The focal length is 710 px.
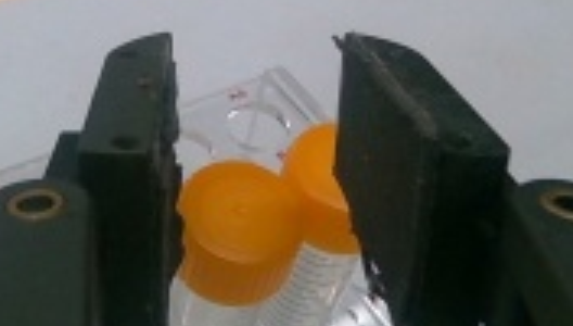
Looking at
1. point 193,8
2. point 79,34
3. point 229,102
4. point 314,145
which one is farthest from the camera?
point 193,8

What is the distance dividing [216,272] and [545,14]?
12.96 inches

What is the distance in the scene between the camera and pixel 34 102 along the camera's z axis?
0.891 feet

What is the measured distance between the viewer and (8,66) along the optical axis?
0.280 meters

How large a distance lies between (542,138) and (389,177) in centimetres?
24.8

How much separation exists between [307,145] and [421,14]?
26.8cm

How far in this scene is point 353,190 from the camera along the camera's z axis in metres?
0.101

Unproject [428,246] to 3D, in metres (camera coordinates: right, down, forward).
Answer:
(0.015, 0.009, 0.082)

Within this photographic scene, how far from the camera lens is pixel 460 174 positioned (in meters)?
0.079

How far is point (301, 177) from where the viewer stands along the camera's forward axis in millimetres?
105

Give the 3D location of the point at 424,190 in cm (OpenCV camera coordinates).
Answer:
(1.5, 0.3, 8.0)

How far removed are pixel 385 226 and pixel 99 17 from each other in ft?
0.824

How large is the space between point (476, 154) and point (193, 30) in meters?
0.254

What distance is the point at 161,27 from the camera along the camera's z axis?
12.40 inches

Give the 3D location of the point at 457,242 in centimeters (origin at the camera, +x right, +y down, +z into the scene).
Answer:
(1.8, 0.8, 8.2)

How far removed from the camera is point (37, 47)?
291 millimetres

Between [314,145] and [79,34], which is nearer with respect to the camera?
[314,145]

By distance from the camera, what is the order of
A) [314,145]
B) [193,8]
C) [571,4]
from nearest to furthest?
[314,145], [193,8], [571,4]

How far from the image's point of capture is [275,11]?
0.338 metres

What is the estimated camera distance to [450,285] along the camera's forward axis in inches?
3.29

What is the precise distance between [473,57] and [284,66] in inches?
3.71

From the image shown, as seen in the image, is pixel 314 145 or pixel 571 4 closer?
pixel 314 145
